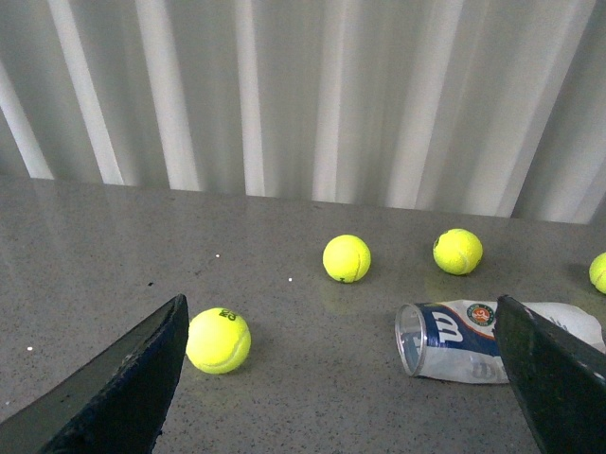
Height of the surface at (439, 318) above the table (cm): 6.9
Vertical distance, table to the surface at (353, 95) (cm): 21.0
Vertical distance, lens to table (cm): 34.2
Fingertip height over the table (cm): 27.1
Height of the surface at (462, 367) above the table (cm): 3.6
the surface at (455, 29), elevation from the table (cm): 31.9
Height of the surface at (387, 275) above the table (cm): 0.0
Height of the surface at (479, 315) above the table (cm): 6.7
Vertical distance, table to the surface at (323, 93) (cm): 20.9
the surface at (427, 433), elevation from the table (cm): 0.0
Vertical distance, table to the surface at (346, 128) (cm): 15.4
